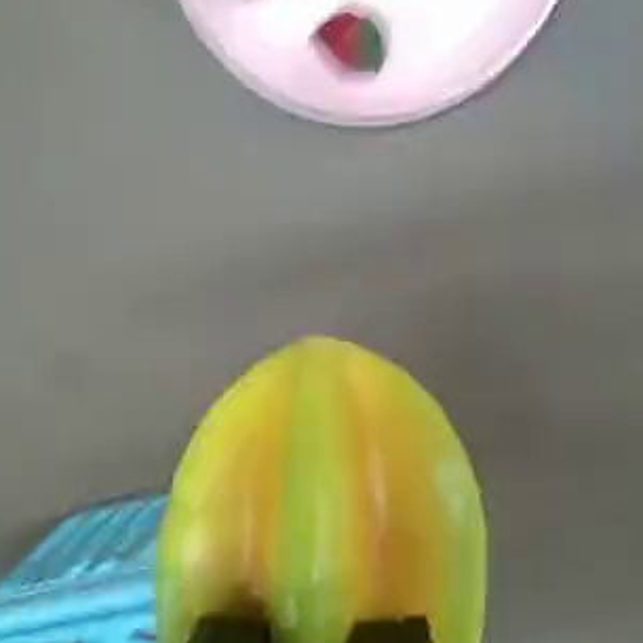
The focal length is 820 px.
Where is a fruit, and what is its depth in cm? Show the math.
Location: (351, 39)
Edges: (331, 17), (380, 66)
Apparent size = sqrt((380 - 331)^2 + (66 - 17)^2) = 69 px
Actual size: about 3.3 cm
Distance from the camera = focal length * actual size / apparent size = 820 * 3.3 / 69 = 39.2 cm
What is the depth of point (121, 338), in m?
0.47
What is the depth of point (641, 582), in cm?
51.7
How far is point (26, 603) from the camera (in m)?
0.34
